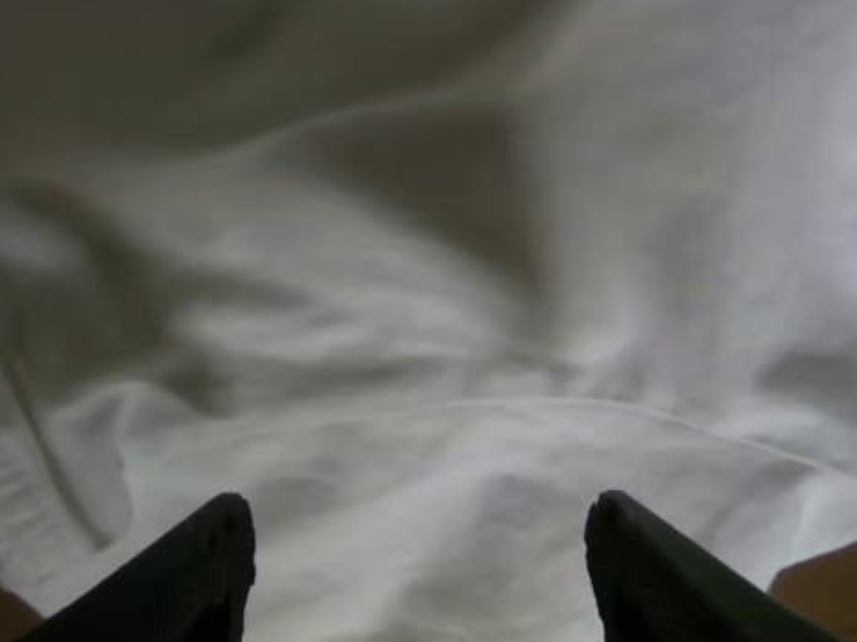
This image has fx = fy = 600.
Report the distance the white fabric @ (423,258) lies ahead of the fingertips along the gripper's heading. Answer: Around 0.019 metres.
To get the tool pointing straight at the white fabric @ (423,258), which way do I go and by how much? Answer: 0.001 metres right / 0.038 metres up.
